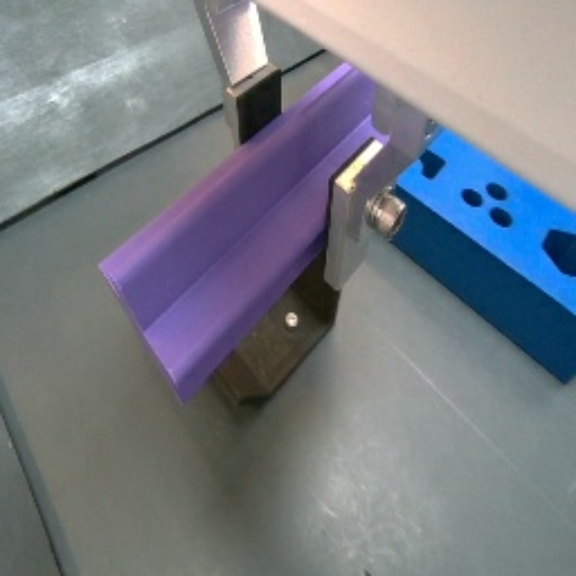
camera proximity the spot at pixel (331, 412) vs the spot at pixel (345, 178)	The spot at pixel (345, 178)
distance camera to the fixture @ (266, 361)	27.4 cm
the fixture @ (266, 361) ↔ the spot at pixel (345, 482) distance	8.7 cm
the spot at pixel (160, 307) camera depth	12.5 cm
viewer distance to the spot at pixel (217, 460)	24.3 cm
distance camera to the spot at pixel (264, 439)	25.1 cm
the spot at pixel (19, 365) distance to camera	27.4 cm
